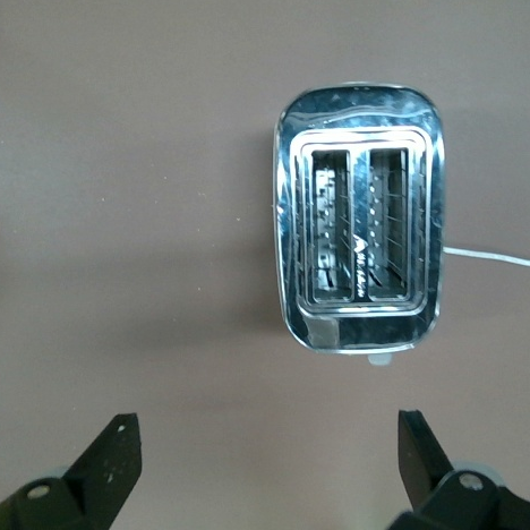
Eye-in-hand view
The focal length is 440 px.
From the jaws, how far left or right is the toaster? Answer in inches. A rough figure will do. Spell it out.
Three inches to the right
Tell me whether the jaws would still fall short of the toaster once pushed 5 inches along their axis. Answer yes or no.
Yes
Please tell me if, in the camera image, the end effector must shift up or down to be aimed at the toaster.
Up
